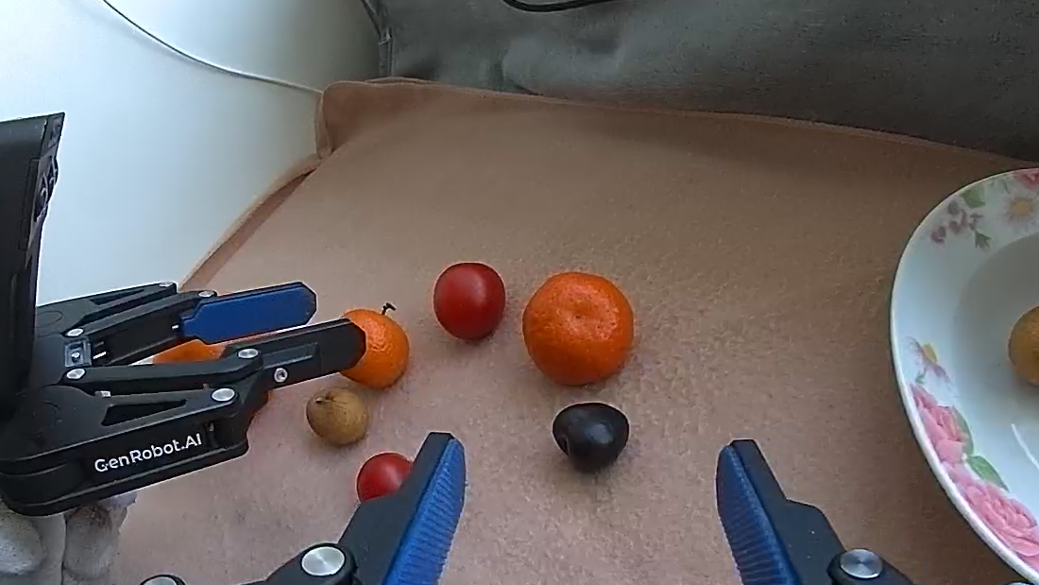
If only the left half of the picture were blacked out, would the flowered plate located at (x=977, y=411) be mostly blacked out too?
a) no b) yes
a) no
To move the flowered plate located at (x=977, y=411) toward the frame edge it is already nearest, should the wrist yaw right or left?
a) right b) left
b) left
